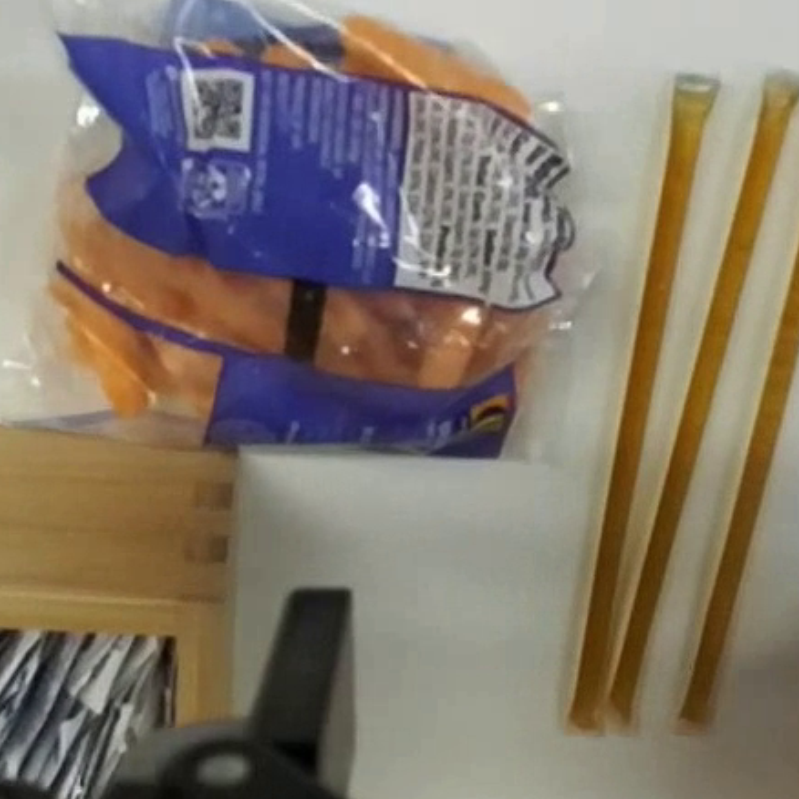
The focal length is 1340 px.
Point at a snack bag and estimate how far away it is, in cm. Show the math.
Pixel: (312, 278)
Opposite edges: (57, 202), (575, 232)
Apparent size = √((575 − 57)² + (232 − 202)²) = 519 px
Real size ≈ 9.4 cm
Depth = focal length × real size ÷ apparent size = 1340 × 9.4 ÷ 519 = 24.3 cm
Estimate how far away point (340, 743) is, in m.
0.139
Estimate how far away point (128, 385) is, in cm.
26.4
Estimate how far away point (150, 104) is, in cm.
22.8
